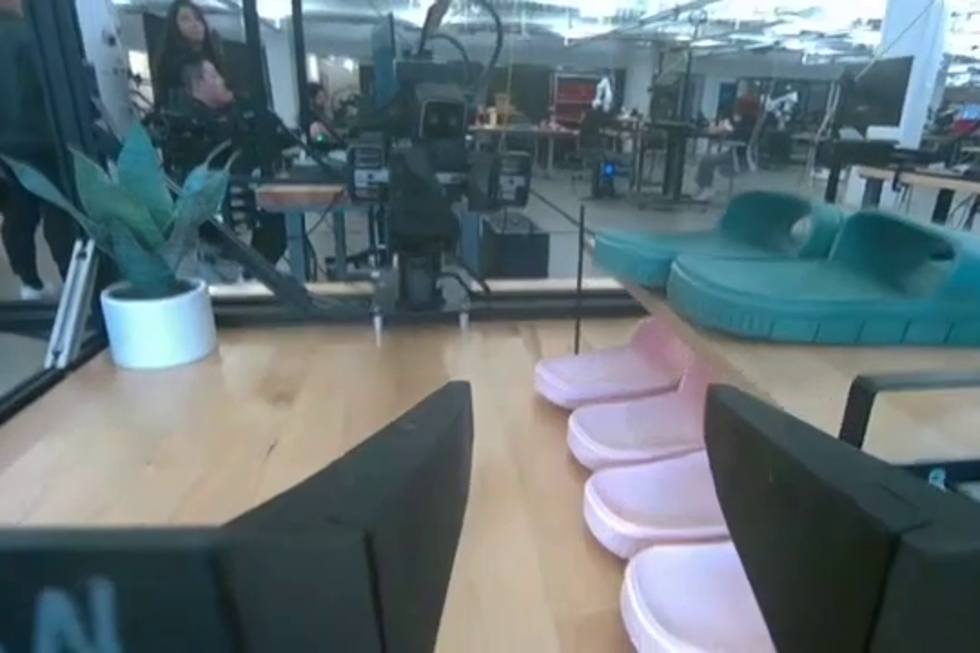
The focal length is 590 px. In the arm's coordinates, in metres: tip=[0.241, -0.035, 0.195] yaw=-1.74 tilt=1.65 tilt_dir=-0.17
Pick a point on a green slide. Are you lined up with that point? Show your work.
Green slide: at (913, 283)
Where the gripper would land, going straight down: below the image
Gap right in the image ≈ 0.208 m
Gap up in the image ≈ 0.234 m
Image right, in the arm's axes = (cos(yaw), sin(yaw)) = (cos(-1.74), sin(-1.74)) = (-0.168, -0.986)
Image up, in the arm's axes = (-sin(yaw), cos(yaw)) = (0.986, -0.168)
Move = gap right * image right + gap up * image up = 0.208 * (-0.168, -0.986) + 0.234 * (0.986, -0.168) = (0.196, -0.244) m
New position = tip + move = (0.241, -0.035) + (0.196, -0.244) = (0.437, -0.279) m
Length of the move = sqrt(0.196^2 + (-0.244)^2) = 0.313 m
Lined up (within 0.02 m)? 0.313 >= 0.02, so no
